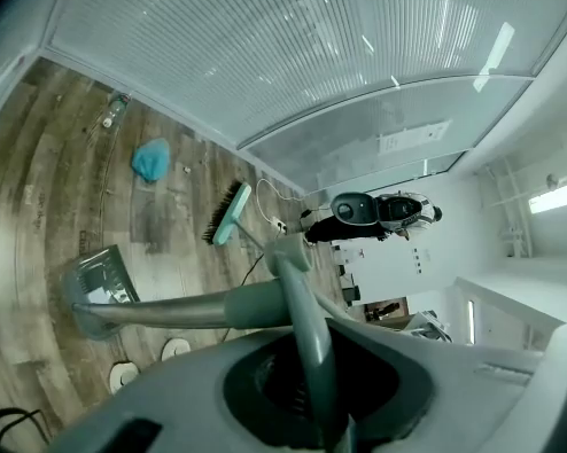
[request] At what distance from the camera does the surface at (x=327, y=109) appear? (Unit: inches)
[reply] 36.8 in.
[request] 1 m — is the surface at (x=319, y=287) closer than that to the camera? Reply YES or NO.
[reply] NO.
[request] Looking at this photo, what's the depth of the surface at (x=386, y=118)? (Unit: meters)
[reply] 1.024 m.
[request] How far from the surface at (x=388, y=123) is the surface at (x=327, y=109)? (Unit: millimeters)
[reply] 548 mm.
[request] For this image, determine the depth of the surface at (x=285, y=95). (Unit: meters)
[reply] 0.858 m.
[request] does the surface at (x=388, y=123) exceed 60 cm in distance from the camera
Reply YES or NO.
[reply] YES.
